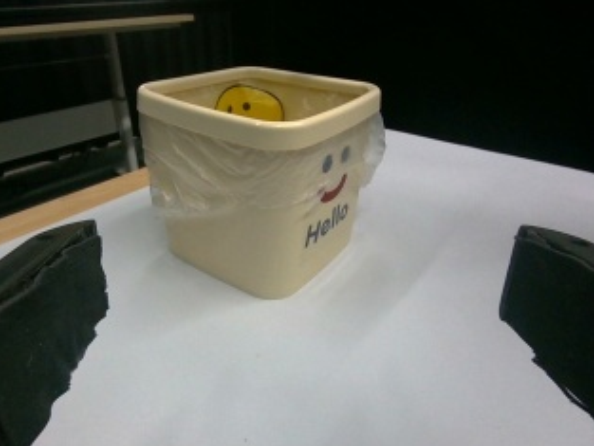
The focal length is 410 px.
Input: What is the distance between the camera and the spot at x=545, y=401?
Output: 0.268 m
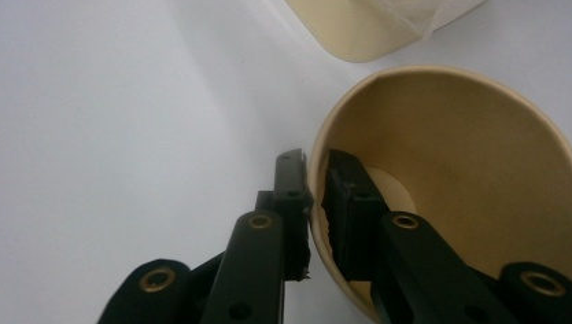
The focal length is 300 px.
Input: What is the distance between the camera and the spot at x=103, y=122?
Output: 0.165 m
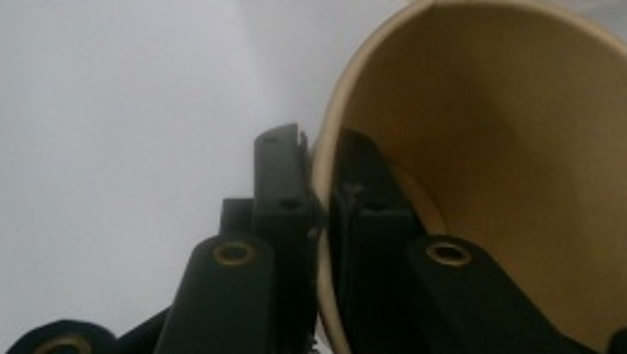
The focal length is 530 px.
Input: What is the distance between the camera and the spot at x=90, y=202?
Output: 0.214 m
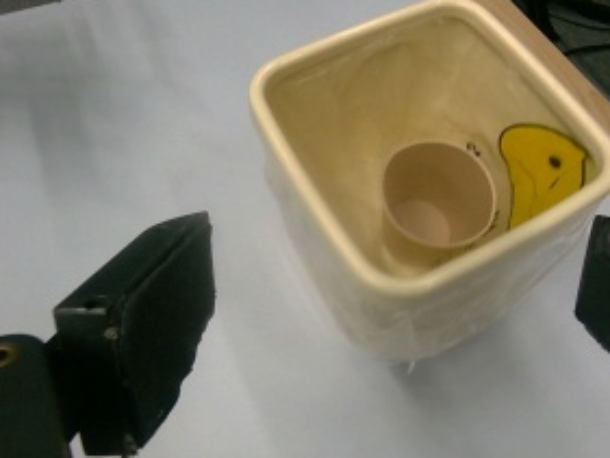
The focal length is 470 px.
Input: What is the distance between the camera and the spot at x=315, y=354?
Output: 0.333 m
